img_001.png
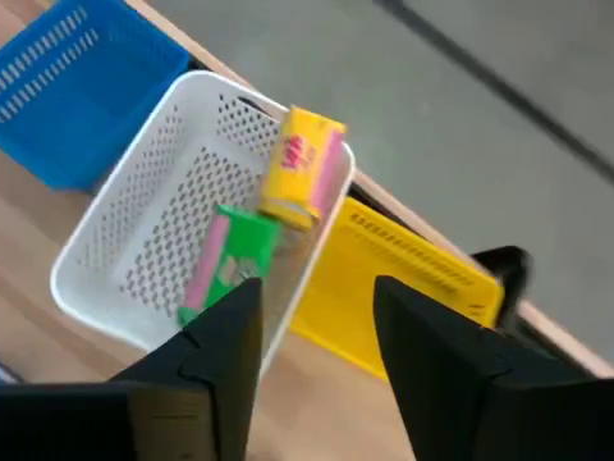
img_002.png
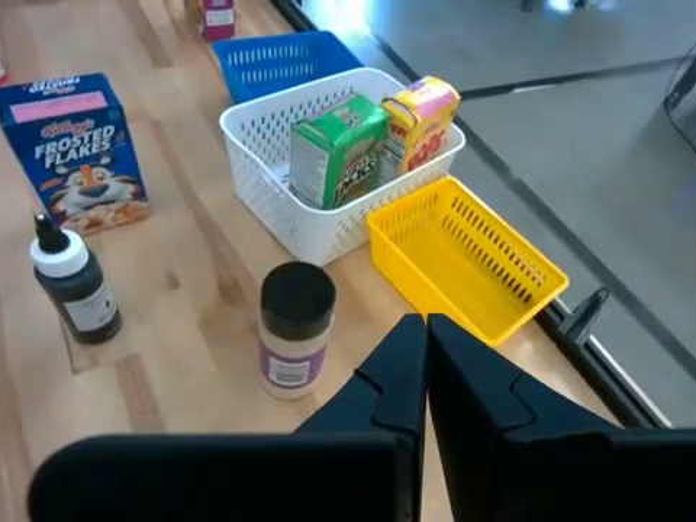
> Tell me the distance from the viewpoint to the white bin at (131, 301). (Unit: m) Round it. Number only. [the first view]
0.3
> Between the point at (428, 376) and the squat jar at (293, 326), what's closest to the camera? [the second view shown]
point at (428, 376)
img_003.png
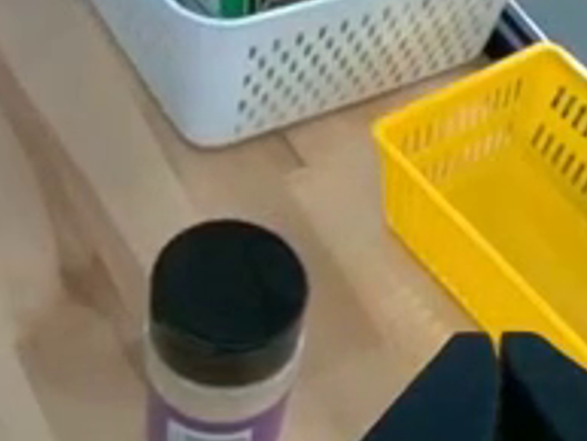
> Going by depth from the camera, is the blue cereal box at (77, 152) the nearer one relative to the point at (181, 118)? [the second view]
yes
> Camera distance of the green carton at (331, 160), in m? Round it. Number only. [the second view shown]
0.3
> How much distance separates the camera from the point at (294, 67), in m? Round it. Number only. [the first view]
1.3
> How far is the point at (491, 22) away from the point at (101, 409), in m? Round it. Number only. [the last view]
0.3
